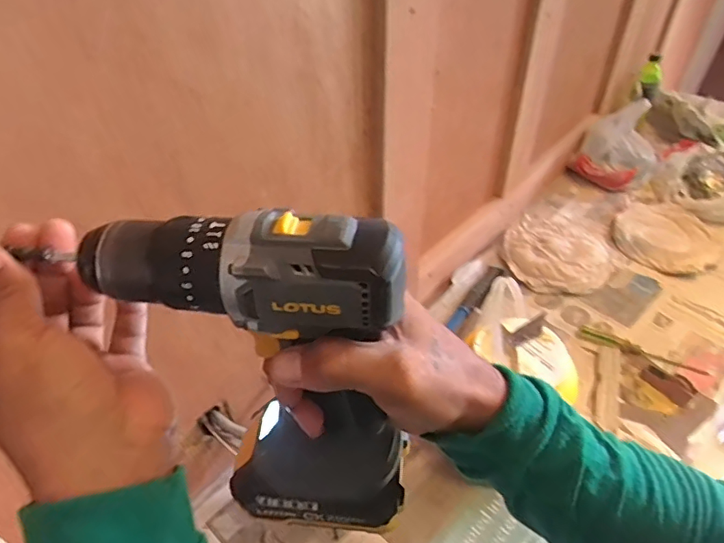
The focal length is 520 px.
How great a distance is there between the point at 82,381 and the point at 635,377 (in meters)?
0.817

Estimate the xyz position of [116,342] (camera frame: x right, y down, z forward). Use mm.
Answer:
(-143, 41, 309)

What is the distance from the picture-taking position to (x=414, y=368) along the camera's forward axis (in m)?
0.254

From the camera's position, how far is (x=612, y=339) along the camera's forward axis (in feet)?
2.891

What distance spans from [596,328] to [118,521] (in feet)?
2.788

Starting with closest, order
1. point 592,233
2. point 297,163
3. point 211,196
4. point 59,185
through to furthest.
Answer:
point 59,185, point 211,196, point 297,163, point 592,233

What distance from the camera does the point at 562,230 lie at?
104.7cm

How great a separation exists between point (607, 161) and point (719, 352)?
528mm

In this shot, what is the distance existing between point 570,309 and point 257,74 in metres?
0.714

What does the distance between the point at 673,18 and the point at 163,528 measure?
1.879 metres

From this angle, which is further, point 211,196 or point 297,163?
point 297,163

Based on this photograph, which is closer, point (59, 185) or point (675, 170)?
point (59, 185)

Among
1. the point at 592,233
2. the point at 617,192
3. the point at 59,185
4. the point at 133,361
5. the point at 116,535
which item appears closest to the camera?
the point at 116,535

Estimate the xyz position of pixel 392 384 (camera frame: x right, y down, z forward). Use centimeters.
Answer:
(1.4, 5.4, 25.2)

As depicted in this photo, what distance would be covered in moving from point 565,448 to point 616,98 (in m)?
1.237

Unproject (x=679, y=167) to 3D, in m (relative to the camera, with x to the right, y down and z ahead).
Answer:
(0.686, -0.225, 1.120)

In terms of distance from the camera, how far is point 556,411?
30.5 centimetres

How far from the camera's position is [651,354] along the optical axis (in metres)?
0.855

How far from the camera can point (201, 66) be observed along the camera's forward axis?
448 mm

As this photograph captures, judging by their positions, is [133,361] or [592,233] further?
[592,233]

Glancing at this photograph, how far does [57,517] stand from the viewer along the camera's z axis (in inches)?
8.80

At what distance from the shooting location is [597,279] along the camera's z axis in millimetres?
977

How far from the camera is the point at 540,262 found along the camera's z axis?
99.4 centimetres
